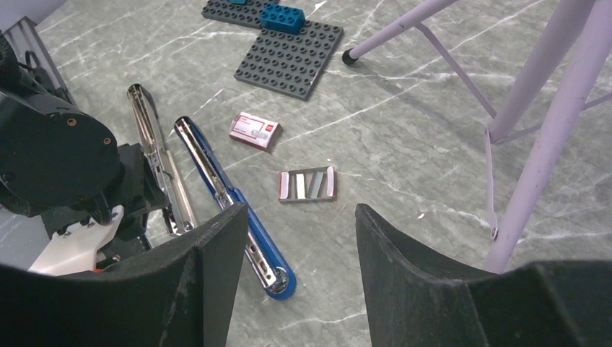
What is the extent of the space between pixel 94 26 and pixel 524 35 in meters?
0.760

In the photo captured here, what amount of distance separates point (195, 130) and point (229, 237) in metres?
0.361

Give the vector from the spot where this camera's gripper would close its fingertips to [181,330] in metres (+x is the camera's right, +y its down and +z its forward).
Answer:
(-0.026, 0.020, -0.073)

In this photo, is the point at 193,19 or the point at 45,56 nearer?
the point at 193,19

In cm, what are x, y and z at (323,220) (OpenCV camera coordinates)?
(1.4, 5.8, 37.5)

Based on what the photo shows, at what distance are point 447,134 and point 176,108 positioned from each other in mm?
402

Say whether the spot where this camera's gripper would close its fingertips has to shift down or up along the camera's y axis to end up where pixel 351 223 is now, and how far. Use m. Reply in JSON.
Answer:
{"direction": "down", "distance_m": 0.041}

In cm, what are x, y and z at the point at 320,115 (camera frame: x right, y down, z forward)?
(1.1, -7.7, 42.8)

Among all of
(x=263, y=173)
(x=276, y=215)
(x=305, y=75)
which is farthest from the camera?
(x=305, y=75)

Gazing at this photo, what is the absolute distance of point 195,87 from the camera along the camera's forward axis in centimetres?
50.2

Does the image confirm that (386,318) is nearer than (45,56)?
Yes

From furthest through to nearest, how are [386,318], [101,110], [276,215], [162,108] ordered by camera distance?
[101,110]
[162,108]
[276,215]
[386,318]

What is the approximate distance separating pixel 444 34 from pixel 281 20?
234 mm

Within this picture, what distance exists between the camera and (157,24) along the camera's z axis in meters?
0.583

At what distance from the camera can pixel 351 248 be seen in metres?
0.356

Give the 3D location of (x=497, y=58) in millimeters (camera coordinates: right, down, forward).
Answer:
(236, -144, 395)

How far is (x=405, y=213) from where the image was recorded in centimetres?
35.5

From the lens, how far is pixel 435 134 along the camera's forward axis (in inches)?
14.92

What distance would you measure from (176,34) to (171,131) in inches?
7.95

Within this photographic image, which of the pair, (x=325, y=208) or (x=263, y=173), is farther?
(x=263, y=173)

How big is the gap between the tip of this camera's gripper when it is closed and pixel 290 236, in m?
0.236

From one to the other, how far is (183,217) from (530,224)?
0.410m

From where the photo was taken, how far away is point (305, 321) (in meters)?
0.340

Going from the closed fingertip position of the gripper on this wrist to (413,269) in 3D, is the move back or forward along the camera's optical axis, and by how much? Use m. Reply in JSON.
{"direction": "back", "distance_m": 0.077}

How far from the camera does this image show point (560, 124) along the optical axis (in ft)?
0.537

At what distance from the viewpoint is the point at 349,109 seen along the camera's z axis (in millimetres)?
420

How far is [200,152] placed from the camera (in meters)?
0.420
